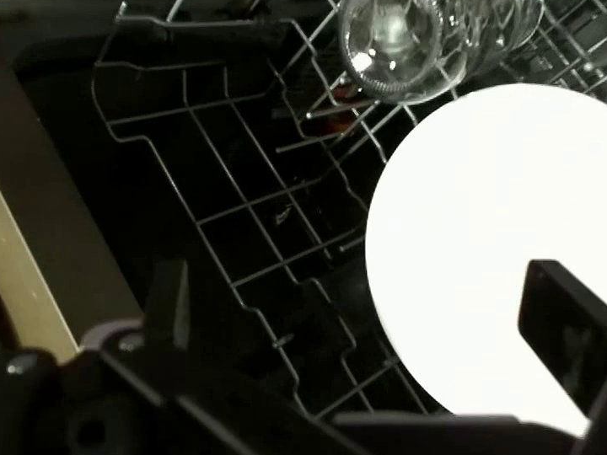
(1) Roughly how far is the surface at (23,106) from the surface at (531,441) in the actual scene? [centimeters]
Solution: Roughly 32.2 centimeters in a straight line.
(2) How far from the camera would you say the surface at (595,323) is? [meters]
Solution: Around 0.134 meters.
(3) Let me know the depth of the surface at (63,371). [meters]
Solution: Estimated at 0.111 meters.
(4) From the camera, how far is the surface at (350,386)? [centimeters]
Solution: Close to 48.9 centimeters.
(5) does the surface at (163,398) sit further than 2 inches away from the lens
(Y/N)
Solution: Y
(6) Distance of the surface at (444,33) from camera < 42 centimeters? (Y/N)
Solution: Y
